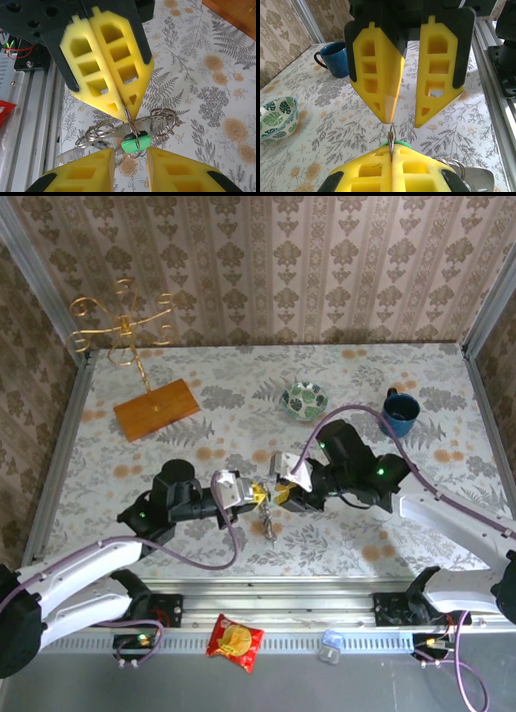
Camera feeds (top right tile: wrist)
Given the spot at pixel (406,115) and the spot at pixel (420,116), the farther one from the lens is the spot at pixel (406,115).
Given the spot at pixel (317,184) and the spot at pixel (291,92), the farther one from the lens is the spot at pixel (291,92).
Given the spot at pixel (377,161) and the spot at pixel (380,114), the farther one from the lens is the spot at pixel (380,114).
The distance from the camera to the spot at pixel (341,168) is 0.067 meters.
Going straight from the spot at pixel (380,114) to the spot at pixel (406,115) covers 0.237 meters.
